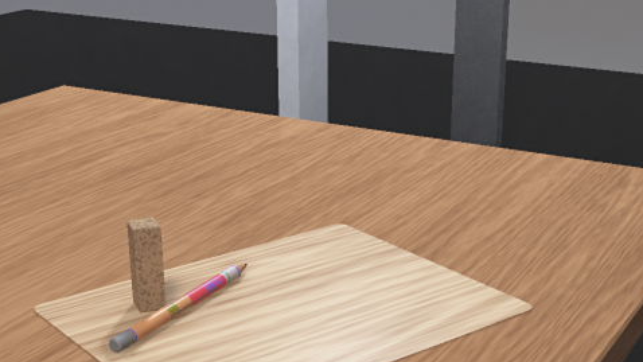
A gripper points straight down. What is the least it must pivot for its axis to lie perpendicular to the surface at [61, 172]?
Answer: 0 degrees
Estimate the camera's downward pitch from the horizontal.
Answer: 18 degrees
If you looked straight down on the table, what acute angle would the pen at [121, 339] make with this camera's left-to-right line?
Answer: 61 degrees
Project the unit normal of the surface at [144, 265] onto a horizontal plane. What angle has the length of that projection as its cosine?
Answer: 0 degrees
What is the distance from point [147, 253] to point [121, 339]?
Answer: 7 centimeters
